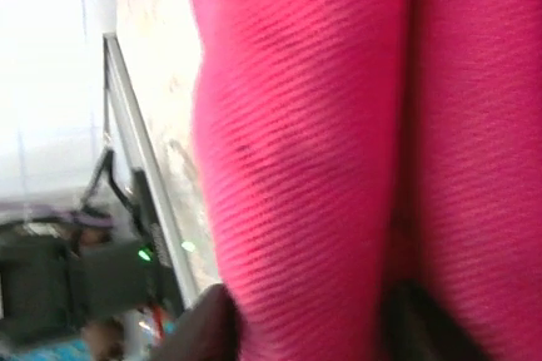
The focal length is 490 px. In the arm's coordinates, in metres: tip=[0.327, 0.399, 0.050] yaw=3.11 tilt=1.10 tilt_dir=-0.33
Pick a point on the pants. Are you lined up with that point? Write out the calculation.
Pants: pixel (311, 204)
Going straight down, the gripper lands at: (414, 279)
Error right in the image: about 0.015 m, ignoring height (the point only appears left of the landing spot because of the viewpoint)
Error up in the image: about 0.027 m
Image right, in the arm's axes = (cos(yaw), sin(yaw)) = (cos(3.11), sin(3.11)) = (-1.000, 0.032)
Image up, in the arm's axes = (-sin(yaw), cos(yaw)) = (-0.032, -1.000)
Move = error right * image right + error up * image up = 0.015 * (-1.000, 0.032) + 0.027 * (-0.032, -1.000) = (-0.016, -0.027) m
Target = tip + move = (0.327, 0.399) + (-0.016, -0.027) = (0.311, 0.372) m
Distance to move = sqrt((-0.016)^2 + (-0.027)^2) = 0.031 m
Lined up (within 0.02 m)? 0.031 >= 0.02, so no
